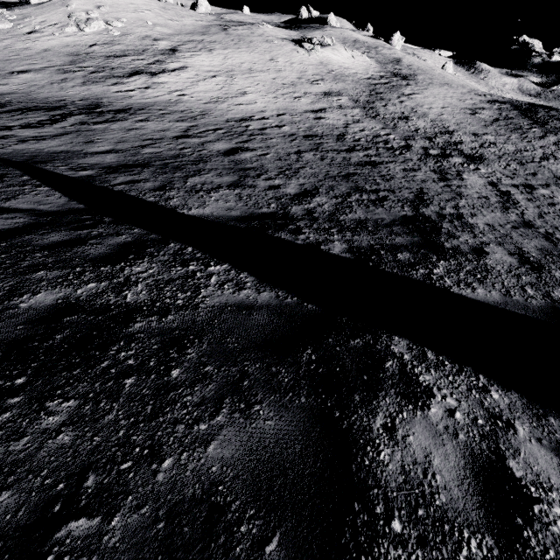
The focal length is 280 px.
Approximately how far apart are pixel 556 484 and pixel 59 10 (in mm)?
43802

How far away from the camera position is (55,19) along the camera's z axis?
26062mm

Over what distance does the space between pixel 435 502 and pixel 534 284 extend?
18.4 feet

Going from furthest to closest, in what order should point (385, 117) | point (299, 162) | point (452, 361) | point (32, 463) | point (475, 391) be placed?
point (385, 117)
point (299, 162)
point (452, 361)
point (475, 391)
point (32, 463)

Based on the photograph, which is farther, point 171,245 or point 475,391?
point 171,245

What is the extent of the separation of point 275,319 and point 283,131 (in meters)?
15.2

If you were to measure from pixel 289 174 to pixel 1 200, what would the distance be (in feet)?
25.8

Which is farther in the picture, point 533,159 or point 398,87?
point 398,87

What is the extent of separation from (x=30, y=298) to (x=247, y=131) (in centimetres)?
1450

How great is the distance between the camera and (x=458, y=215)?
8531 mm

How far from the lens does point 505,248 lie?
683 cm

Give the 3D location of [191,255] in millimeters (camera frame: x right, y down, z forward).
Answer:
(-1453, -408, 4582)

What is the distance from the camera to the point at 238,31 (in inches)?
1312

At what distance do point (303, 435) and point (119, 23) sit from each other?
39.8m

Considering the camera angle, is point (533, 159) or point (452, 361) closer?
point (452, 361)

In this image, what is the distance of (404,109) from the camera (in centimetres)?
2411

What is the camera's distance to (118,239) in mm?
4859

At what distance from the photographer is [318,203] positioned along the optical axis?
8.17 meters

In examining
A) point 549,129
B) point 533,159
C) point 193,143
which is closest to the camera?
point 193,143

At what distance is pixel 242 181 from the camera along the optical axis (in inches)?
352

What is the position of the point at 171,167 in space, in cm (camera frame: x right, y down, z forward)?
(-373, -385, 959)

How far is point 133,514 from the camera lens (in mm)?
1465

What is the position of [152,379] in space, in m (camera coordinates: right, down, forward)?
(-1.06, 0.82, 2.32)
